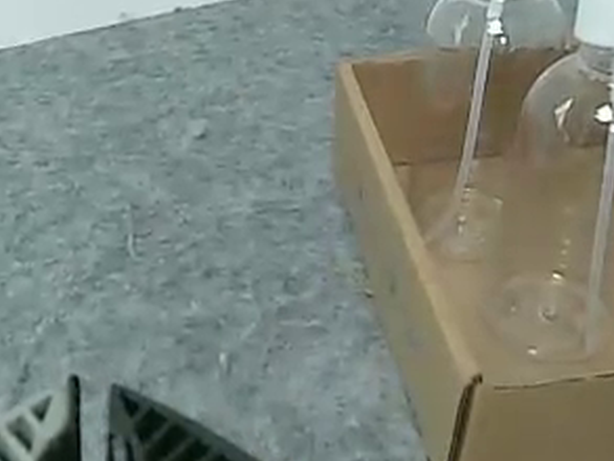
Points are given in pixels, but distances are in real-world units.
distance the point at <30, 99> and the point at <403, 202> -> 6.9 in
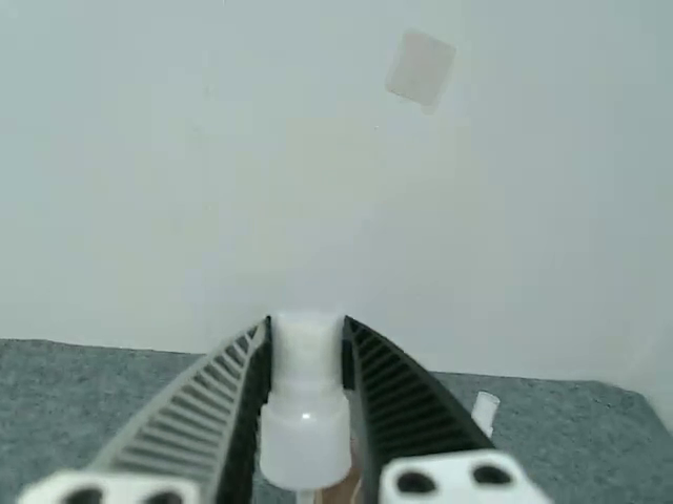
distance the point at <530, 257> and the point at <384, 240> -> 7.7 in
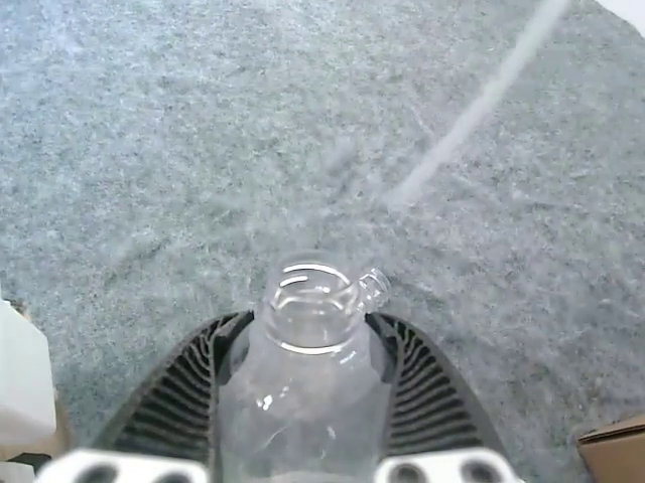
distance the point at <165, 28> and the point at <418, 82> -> 6.8 in
